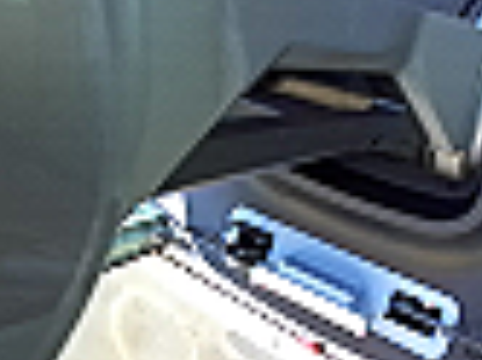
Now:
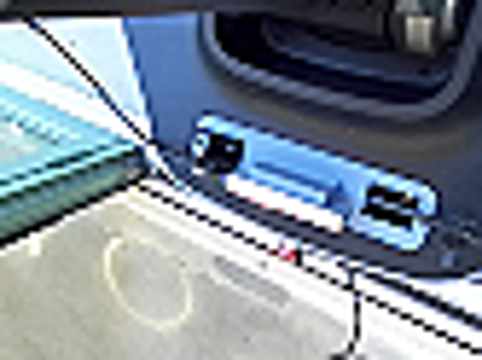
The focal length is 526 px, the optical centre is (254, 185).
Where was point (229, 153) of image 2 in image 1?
[259, 246]
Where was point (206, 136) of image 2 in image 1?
[237, 227]
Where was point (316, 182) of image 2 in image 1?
[339, 281]
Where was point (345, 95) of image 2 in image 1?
[378, 206]
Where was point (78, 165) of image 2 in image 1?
hidden
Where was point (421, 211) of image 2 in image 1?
[443, 322]
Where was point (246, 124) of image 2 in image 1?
[275, 217]
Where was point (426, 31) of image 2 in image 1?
[455, 162]
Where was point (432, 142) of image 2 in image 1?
[457, 257]
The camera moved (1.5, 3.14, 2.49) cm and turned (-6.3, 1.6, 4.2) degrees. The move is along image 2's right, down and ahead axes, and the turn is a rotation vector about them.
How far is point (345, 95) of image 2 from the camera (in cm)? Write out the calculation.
In image 1: (378, 206)
Lens distortion: small
Without the rotation = (378, 206) rotated by (6.3, -1.6, -4.2) degrees = (362, 140)
Disparity in y = 140 − 95 = 45 px
Pixels from centre = 140 − 185 = -45 px
Depth = (focal length × move down − pixels from centre × move ahead) / disparity = (526 × 3.14 − (-45) × 2.49) / 45 = (1651.64 − (-112.05)) / 45 = 1763.69 / 45 = 39.2 cm
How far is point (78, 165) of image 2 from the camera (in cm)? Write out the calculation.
In image 1: hidden, so can't triangulate
Depth ≈ 91.7 cm
